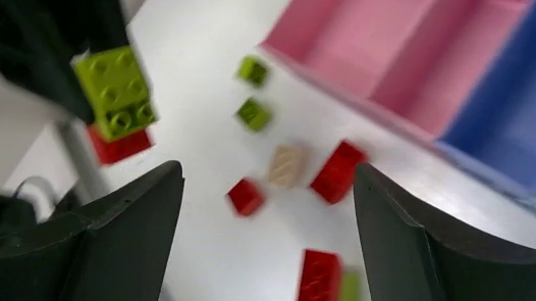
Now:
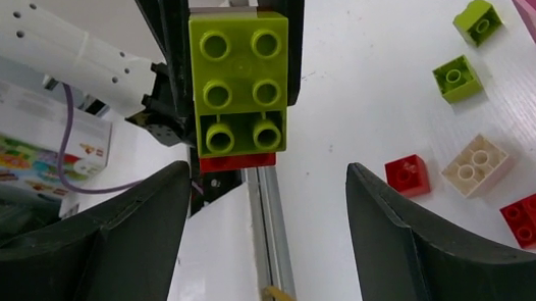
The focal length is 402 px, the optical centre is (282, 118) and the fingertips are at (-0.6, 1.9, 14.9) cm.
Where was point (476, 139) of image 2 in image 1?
[276, 148]
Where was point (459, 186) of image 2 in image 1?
[280, 184]
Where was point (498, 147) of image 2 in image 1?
[293, 147]
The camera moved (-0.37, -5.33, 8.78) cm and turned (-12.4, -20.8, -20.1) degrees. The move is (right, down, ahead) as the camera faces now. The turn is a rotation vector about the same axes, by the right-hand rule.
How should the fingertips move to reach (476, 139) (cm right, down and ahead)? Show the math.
Same point in image 1: (276, 148)
Lens distortion: small
With the camera's turn undone = (276, 148) rotated by (12.4, 20.8, 20.1) degrees = (431, 83)
Shift in y = 83 - 139 = -56 px
Pixels from centre = 83 - 118 = -35 px
Depth = (focal length · move down - pixels from centre · move ahead) / shift = (402 · (-5.33) - (-35) · 8.78) / (-56) = (-2142.66 - (-307.3)) / (-56) = -1835.36 / (-56) = 32.8 cm
Right of the camera ≈ 16.0 cm
Down from the camera ≈ 1.7 cm
From the fingertips = (right, down, depth) - fingertips = (16.0, 1.7, 32.8) - (-0.6, 1.9, 14.9) = (16.6, -0.2, 17.9) cm
Between the fingers? no
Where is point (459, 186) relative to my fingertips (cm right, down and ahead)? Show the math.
Same point in image 1: (280, 184)
Lens distortion: small
With the camera's turn undone = (280, 184) rotated by (12.4, 20.8, 20.1) degrees = (420, 120)
Shift in y = 120 - 186 = -66 px
Pixels from centre = 120 - 118 = 2 px
Depth = (focal length · move down - pixels from centre · move ahead) / shift = (402 · (-5.33) - 2 · 8.78) / (-66) = (-2142.66 - 17.56) / (-66) = -2160.22 / (-66) = 32.7 cm
Right of the camera = (x - centre x) · depth / focal length = (459 - 282) · 32.7 / 402 = 14.4 cm
Down from the camera = (y - centre y) · depth / focal length = (186 - 118) · 32.7 / 402 = 5.5 cm
From the fingertips = (right, down, depth) - fingertips = (14.4, 5.5, 32.7) - (-0.6, 1.9, 14.9) = (15.0, 3.6, 17.8) cm
Between the fingers? no
